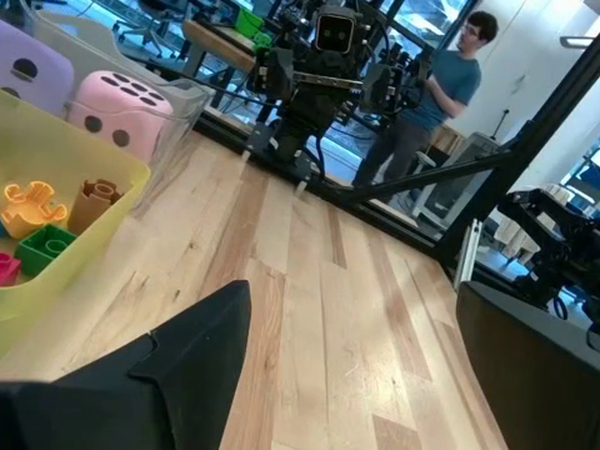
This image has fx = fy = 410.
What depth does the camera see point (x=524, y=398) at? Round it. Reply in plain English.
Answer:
The depth is 3 in.
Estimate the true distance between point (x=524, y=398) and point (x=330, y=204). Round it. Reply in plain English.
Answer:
Roughly 25 in.
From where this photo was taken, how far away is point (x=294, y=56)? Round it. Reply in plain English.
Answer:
It's roughly 20 in from the lens.
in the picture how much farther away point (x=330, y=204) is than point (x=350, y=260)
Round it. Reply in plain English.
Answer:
Roughly 6 in farther from the camera.
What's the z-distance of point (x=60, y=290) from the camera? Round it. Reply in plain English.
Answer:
Approximately 11 in.
